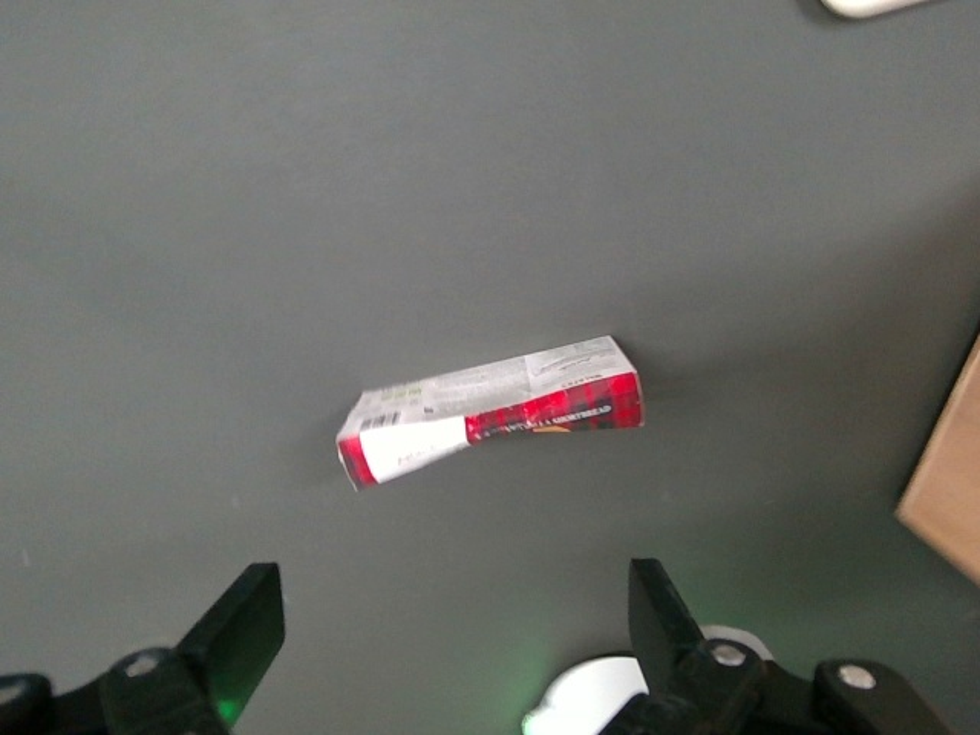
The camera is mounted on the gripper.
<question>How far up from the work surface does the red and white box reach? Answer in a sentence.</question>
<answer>The red and white box stands 112mm high.</answer>
